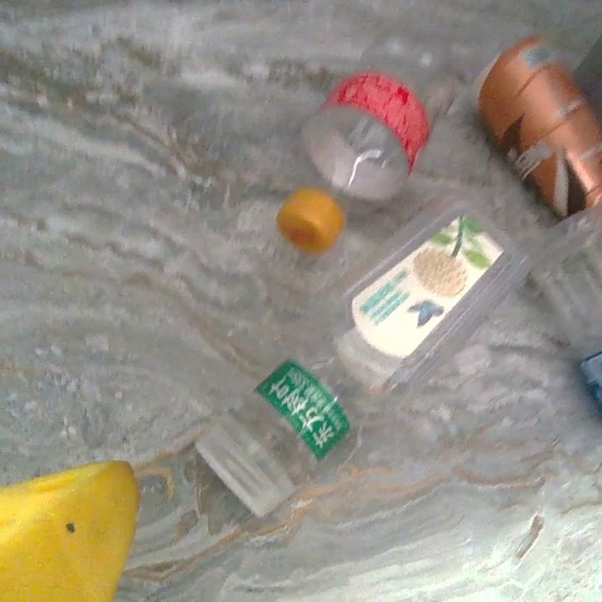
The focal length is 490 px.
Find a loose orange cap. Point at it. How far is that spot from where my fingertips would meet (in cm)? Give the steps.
Where the fingertips would meet: at (380, 486), depth ≈ 9.3 cm
Loose orange cap: at (310, 220), depth ≈ 22.5 cm
Ahead = object depth − fingertip depth = 22.5 − 9.3 = 13.2 cm
Right of the fingertips ≈ -3.0 cm
Down from the fingertips ≈ -7.2 cm
Straight-line distance = √(ahead² + right² + down²) = √(13.2² + (-3.0)² + (-7.2)²) = 15.3 cm
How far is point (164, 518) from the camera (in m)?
0.19
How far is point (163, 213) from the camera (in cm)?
24.9
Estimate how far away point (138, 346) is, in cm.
21.8
